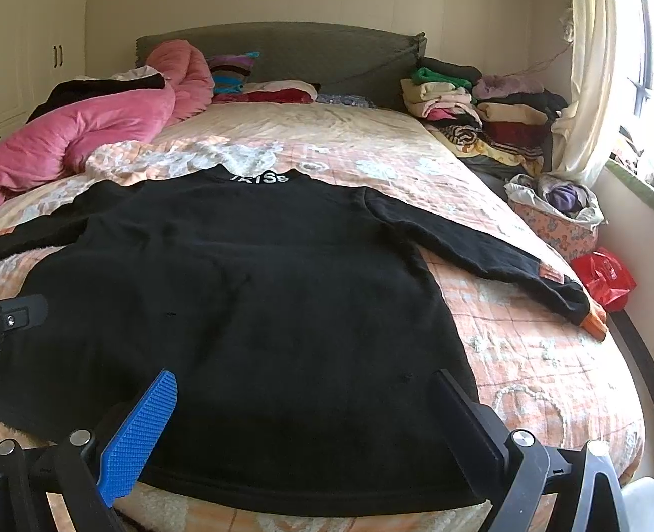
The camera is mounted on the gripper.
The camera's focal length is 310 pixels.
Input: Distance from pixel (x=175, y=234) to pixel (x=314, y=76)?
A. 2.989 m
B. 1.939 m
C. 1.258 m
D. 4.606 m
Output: B
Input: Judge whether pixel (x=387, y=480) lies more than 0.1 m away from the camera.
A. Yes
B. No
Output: A
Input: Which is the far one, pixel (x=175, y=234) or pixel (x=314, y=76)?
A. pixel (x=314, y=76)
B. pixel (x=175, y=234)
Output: A
